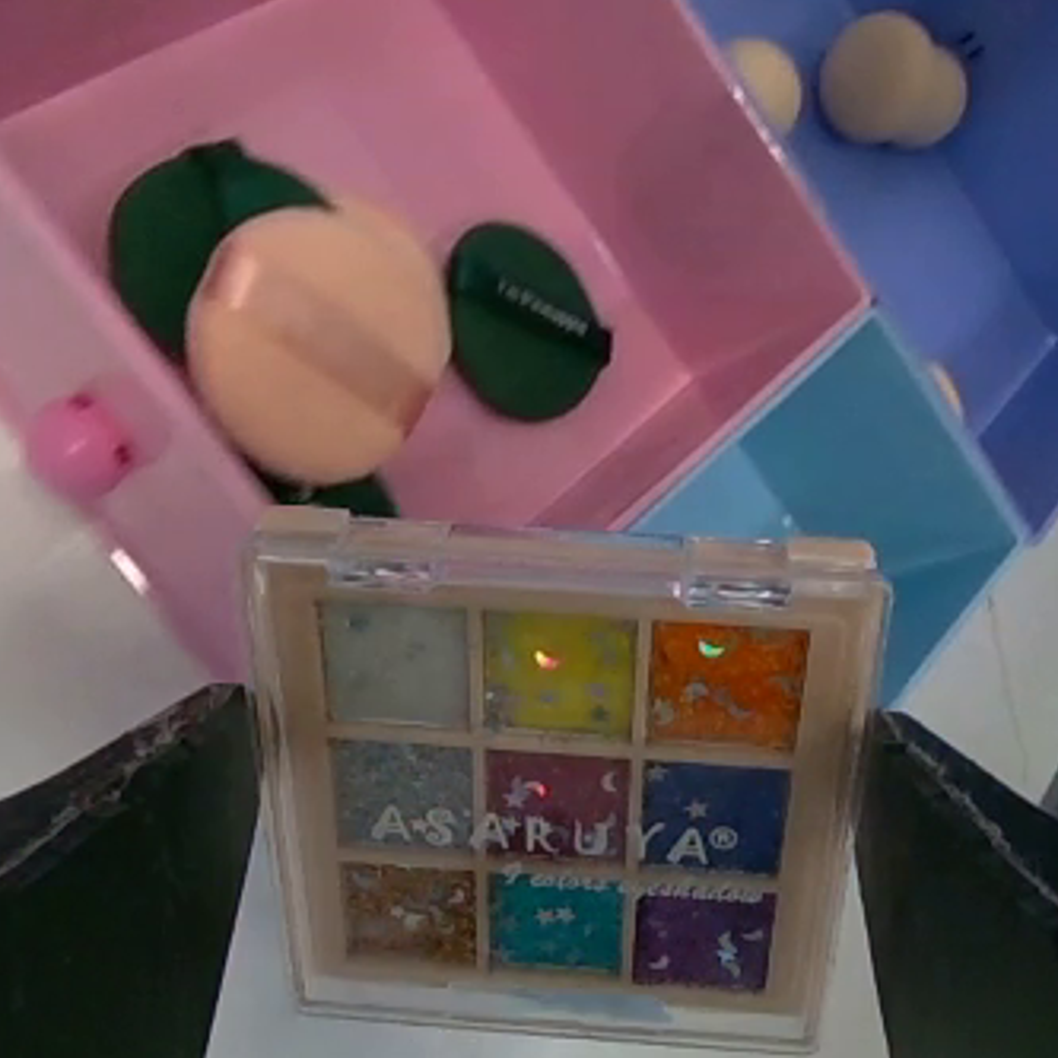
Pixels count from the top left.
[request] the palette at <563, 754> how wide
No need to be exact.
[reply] Approx. 7 cm.
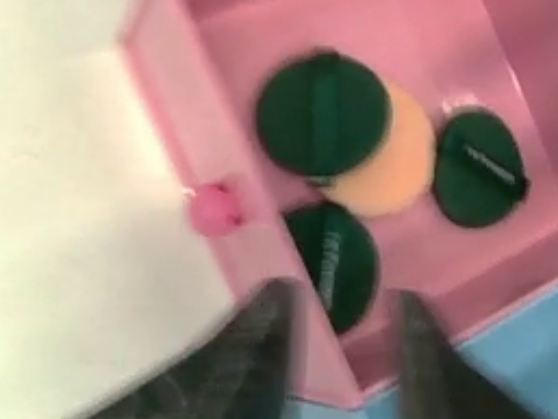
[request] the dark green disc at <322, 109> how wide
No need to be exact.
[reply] Approx. 5 cm.
